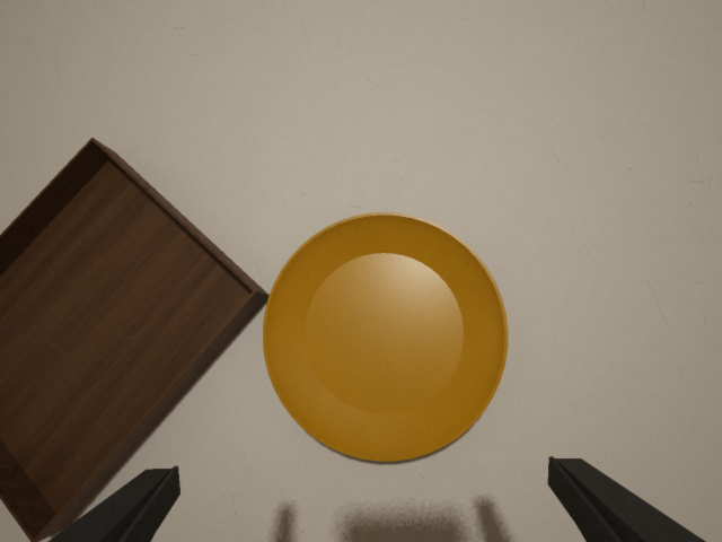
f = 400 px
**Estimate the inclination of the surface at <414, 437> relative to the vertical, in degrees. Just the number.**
59

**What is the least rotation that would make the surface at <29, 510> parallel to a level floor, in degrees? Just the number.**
90

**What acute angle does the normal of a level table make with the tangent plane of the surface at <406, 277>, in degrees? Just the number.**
90

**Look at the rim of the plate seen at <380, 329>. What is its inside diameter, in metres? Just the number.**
0.147

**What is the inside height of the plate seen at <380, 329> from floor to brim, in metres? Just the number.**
0.013

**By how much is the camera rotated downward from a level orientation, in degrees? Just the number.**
76

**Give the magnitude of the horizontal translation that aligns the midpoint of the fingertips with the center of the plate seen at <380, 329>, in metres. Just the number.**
0.044

